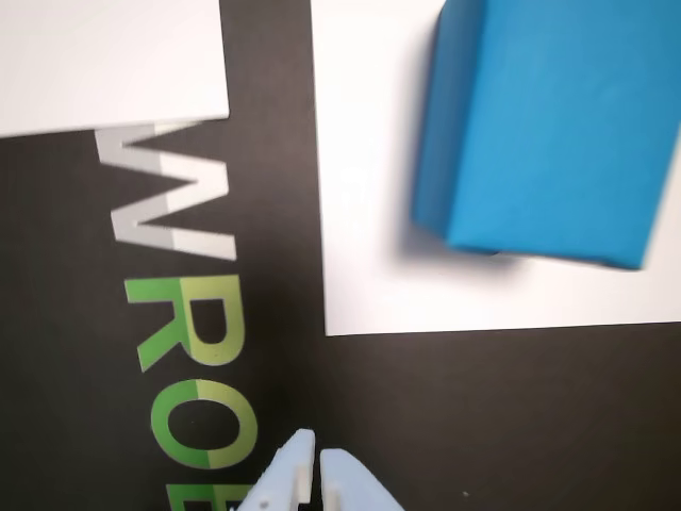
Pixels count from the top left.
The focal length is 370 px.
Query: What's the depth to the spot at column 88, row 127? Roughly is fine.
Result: 5in
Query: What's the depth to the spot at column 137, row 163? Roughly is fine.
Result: 5in
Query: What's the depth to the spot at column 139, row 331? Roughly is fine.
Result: 5in
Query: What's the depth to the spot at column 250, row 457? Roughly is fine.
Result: 6in
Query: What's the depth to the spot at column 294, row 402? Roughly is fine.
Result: 6in
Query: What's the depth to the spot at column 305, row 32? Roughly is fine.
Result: 4in
